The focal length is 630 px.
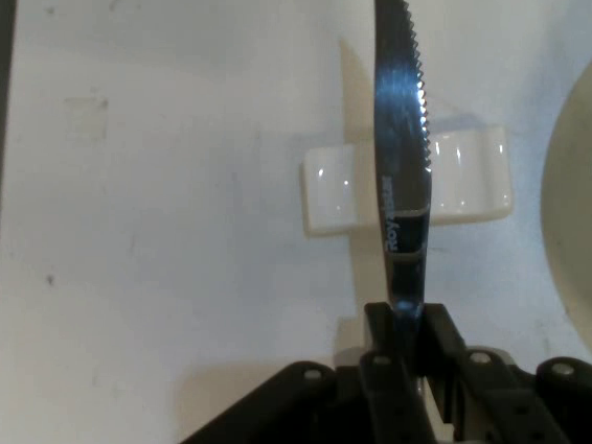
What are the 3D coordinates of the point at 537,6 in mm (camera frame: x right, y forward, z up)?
(93, 248, 83)

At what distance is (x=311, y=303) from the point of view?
25.1cm

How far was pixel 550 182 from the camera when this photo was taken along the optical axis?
0.24 metres

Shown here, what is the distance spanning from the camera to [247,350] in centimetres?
25.3

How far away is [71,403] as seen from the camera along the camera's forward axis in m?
0.26

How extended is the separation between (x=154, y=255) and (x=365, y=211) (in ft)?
0.30

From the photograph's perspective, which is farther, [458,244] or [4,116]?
[4,116]

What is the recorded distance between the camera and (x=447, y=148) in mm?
233

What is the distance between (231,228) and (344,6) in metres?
0.10

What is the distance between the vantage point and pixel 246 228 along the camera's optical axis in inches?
10.15

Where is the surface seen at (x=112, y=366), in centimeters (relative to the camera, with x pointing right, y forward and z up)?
(-7.6, 26.2, -6.0)

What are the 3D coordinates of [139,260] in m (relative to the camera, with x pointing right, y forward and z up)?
(-0.065, 0.264, -0.016)

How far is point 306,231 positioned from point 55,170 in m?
0.11

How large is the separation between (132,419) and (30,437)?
4.5cm

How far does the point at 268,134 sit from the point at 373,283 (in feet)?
0.24

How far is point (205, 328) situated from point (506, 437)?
171 mm

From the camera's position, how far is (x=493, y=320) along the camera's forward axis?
0.786 ft

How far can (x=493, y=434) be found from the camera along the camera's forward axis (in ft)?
0.35

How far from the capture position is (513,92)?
0.808 ft
